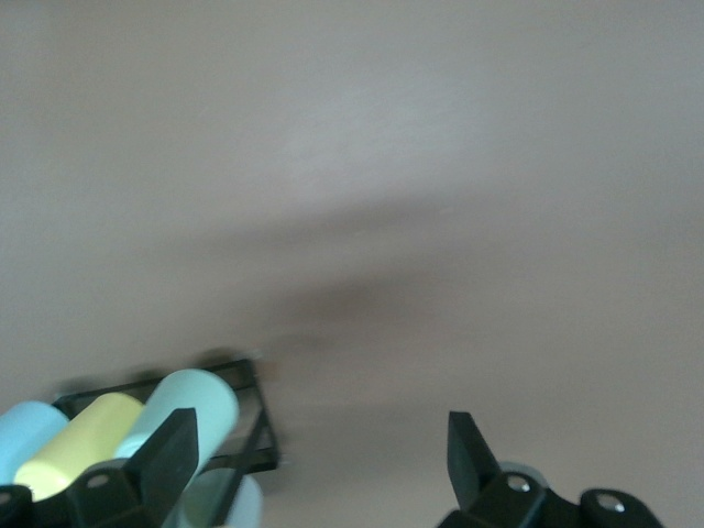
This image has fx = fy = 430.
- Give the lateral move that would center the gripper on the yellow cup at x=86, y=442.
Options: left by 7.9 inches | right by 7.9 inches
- left by 7.9 inches
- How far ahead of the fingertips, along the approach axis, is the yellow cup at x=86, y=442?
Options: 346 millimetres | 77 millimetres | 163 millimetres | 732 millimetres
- 163 millimetres
